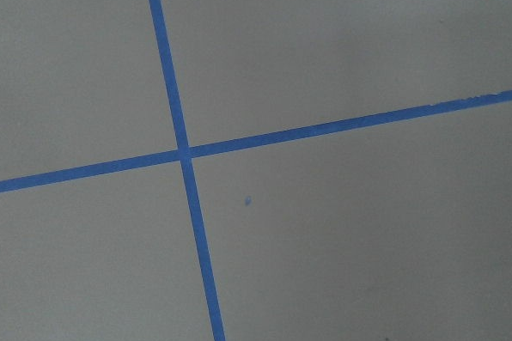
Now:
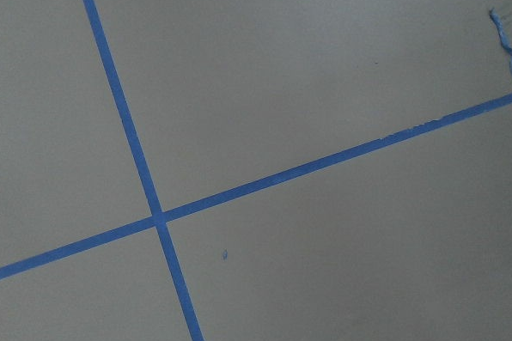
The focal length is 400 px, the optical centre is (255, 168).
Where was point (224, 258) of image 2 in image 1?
[247, 204]
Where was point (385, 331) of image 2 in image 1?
[398, 302]
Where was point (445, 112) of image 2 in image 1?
[504, 87]
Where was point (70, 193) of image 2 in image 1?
[95, 112]
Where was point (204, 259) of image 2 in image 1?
[225, 202]
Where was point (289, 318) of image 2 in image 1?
[304, 274]
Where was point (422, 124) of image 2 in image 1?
[477, 97]
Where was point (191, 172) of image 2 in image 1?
[224, 109]
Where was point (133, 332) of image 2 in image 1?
[144, 264]
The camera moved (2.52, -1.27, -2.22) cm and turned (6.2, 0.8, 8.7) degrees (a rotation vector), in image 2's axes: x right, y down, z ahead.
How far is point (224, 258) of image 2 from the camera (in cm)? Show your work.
Match in image 1: (247, 204)
Lens distortion: small
Corrected for the turn = (247, 204) rotated by (-6.2, -0.8, -8.7) degrees = (250, 249)
Shift in x = 250 - 224 = 26 px
Pixels from centre = 250 - 255 = -5 px
Depth = (focal length * move right - pixels from centre * move ahead) / shift = (400 * 2.52 - (-5) * (-2.22)) / 26 = (1008 - 11.1) / 26 = 996.9 / 26 = 38.3 cm
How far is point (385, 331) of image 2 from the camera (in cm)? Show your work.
Match in image 1: (398, 302)
Lens distortion: small
Corrected for the turn = (398, 302) rotated by (-6.2, -0.8, -8.7) degrees = (420, 327)
Shift in x = 420 - 385 = 35 px
Pixels from centre = 420 - 255 = 165 px
Depth = (focal length * move right - pixels from centre * move ahead) / shift = (400 * 2.52 - 165 * (-2.22)) / 35 = (1008 - (-366.3)) / 35 = 1374.3 / 35 = 39.3 cm
